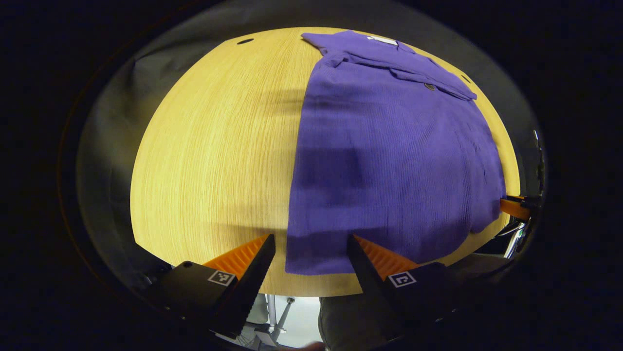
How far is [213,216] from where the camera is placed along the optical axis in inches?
5.70

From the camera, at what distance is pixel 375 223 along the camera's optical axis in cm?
13.7

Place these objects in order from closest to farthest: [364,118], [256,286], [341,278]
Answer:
1. [256,286]
2. [341,278]
3. [364,118]

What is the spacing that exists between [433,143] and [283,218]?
210 millimetres

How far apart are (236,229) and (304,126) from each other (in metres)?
0.15

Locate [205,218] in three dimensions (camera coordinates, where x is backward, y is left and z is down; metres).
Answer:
(-0.144, 0.121, 0.052)

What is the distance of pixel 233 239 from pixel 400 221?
0.579 feet

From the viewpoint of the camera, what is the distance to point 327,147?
15.8 cm

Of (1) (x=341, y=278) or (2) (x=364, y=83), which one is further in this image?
(2) (x=364, y=83)

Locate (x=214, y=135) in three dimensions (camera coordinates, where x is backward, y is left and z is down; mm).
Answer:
(-168, 126, -64)

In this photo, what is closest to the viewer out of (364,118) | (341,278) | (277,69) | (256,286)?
(256,286)

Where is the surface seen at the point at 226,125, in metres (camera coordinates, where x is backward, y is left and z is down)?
(-0.171, 0.111, -0.079)

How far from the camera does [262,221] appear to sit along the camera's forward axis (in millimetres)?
143

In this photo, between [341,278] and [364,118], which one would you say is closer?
[341,278]

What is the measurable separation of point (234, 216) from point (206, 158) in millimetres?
90

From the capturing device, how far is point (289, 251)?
0.14 meters

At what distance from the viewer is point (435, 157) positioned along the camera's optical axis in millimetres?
148

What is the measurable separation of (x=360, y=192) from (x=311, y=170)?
0.05 metres

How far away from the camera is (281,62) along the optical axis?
20.6cm

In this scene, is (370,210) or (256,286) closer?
(256,286)

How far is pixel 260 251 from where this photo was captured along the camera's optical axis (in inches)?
4.10

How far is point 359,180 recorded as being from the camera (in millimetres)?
147

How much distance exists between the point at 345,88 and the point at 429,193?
0.594 feet
